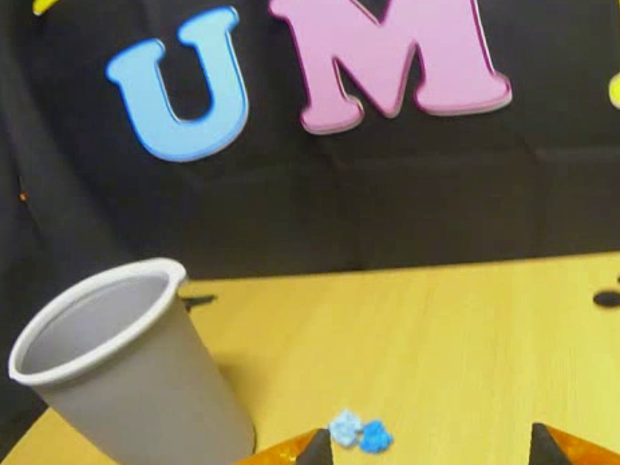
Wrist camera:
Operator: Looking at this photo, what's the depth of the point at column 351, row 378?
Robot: Around 531mm
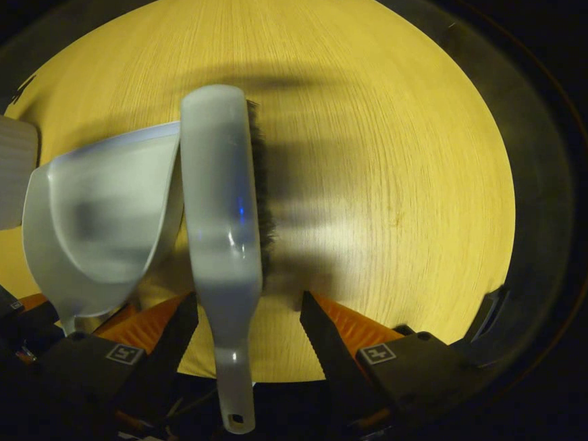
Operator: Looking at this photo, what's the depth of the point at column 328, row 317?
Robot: Around 117mm
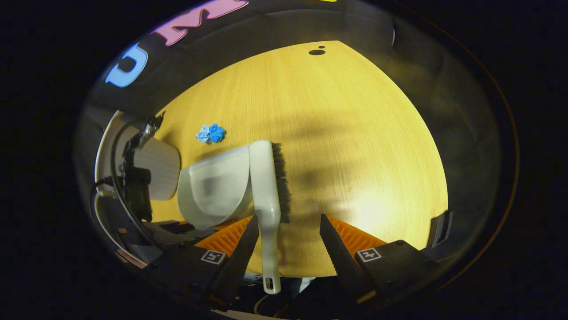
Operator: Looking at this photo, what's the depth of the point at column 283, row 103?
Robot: Around 283mm
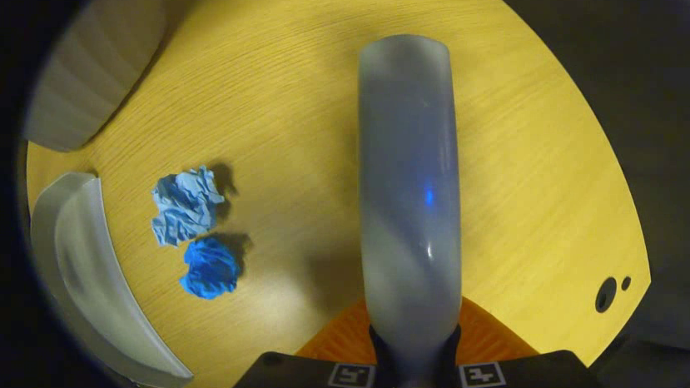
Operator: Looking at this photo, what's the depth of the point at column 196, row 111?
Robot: Around 137mm
